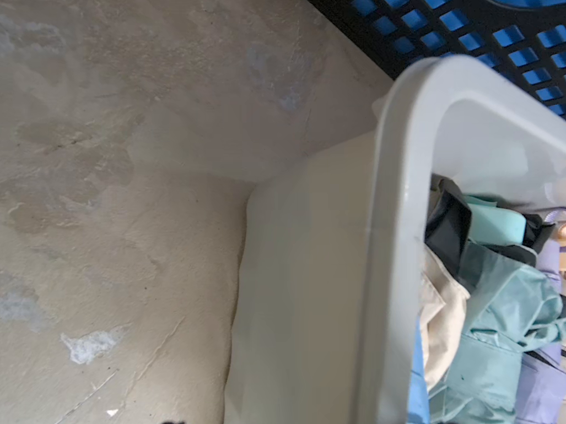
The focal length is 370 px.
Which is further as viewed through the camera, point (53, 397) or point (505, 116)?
point (53, 397)

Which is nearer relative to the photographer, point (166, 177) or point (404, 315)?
point (404, 315)

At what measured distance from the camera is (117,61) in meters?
0.198

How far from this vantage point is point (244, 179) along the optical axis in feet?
0.757

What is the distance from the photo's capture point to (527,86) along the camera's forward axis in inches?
10.13

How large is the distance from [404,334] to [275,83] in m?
0.186

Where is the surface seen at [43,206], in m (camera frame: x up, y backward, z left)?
(0.002, -0.180, 0.109)

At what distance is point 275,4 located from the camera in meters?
0.245

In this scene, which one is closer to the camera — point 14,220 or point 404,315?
point 404,315

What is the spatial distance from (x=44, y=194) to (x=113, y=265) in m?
0.043

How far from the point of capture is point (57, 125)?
184 mm

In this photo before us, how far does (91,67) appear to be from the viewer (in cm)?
19.2

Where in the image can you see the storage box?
[315, 312]

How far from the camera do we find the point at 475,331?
20.2 cm

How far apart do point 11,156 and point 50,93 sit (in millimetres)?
32

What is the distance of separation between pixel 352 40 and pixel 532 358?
9.42 inches

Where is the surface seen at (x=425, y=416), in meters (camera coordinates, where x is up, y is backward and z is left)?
(-0.076, -0.138, -0.057)

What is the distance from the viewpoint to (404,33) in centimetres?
25.6
